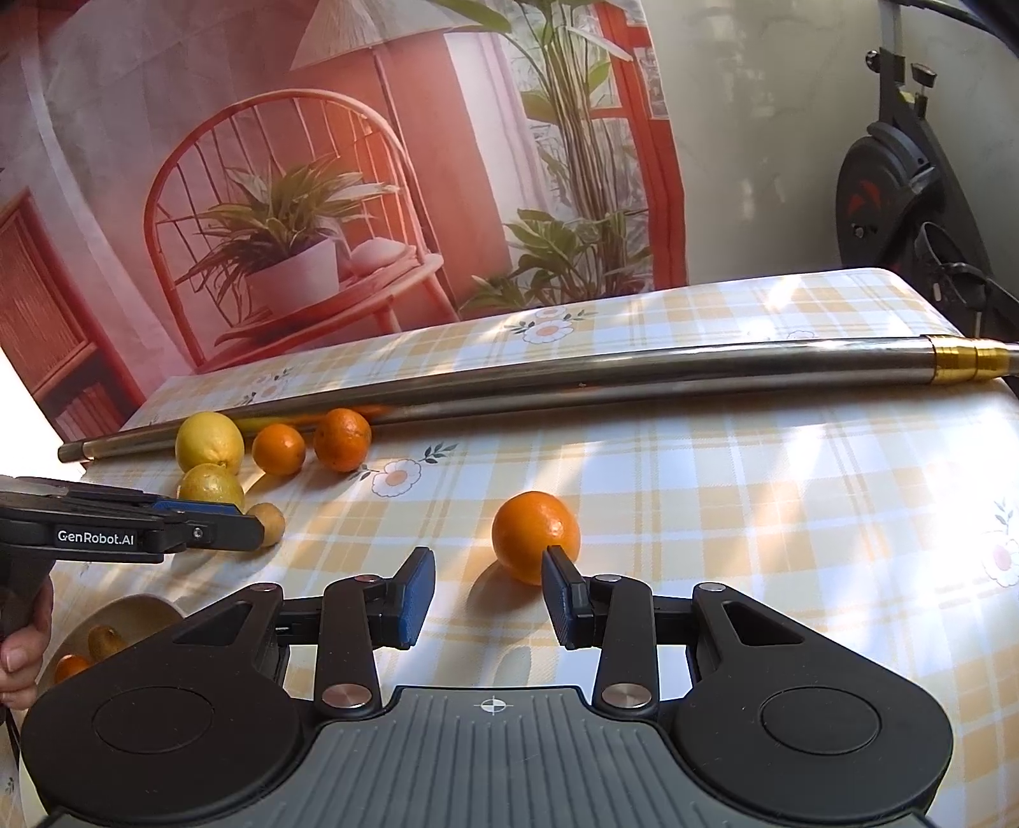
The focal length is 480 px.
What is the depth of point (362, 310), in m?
0.692
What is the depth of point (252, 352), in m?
0.668
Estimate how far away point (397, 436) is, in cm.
30.3
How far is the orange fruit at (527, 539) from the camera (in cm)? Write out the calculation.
Real span ≈ 3.5 cm
Edges: (498, 560), (569, 511)
Span in pixels = √((569 − 498)² + (560 − 511)²) = 86 px
Distance from the camera = focal length × real span ÷ span in pixels = 480 × 3.5 ÷ 86 = 19.5 cm
